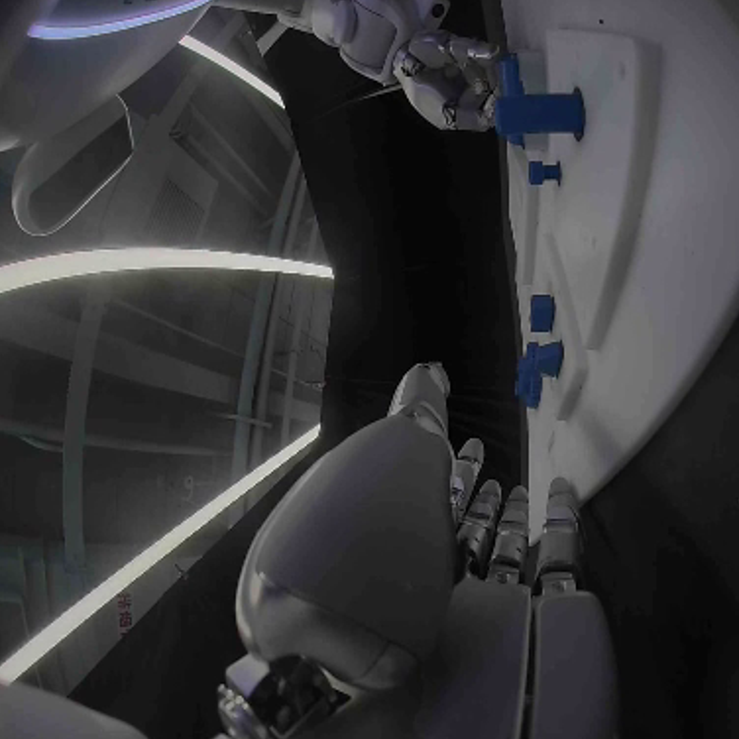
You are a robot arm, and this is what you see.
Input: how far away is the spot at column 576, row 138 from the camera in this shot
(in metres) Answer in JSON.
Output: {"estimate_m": 0.080}
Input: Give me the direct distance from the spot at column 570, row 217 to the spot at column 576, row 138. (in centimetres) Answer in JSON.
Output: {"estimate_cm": 3.4}
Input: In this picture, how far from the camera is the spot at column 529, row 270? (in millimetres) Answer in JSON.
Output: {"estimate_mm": 240}
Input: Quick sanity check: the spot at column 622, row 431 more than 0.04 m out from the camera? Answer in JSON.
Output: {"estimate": true}
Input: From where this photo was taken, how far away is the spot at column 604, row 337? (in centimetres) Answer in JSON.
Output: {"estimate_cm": 8.8}
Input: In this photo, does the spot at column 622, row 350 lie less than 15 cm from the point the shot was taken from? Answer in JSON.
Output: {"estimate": true}
